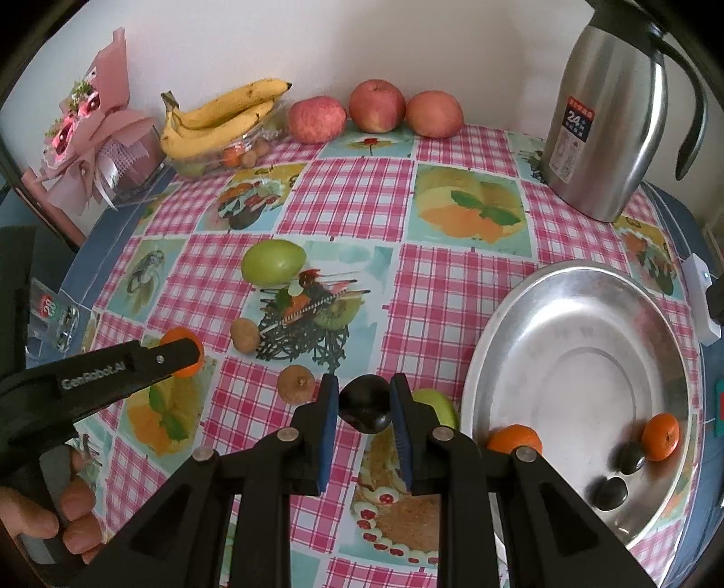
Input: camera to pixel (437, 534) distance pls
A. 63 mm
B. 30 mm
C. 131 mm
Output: C
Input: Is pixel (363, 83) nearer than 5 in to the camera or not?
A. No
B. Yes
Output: A
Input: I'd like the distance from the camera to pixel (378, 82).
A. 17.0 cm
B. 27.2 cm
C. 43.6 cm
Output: B
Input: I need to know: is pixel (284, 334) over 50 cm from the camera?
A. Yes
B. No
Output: B
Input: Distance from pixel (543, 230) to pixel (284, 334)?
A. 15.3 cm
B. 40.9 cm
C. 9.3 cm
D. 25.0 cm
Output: D
